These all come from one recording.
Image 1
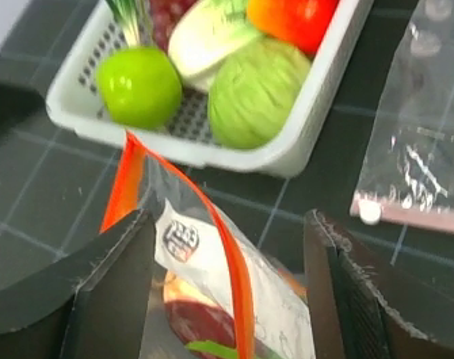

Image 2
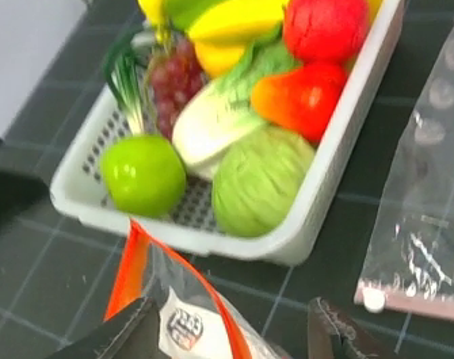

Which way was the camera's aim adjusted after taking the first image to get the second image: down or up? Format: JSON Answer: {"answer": "up"}
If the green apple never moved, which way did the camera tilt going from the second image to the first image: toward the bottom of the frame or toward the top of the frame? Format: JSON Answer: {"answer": "toward the bottom of the frame"}
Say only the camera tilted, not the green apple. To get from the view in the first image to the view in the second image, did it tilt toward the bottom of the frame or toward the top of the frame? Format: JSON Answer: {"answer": "toward the top of the frame"}
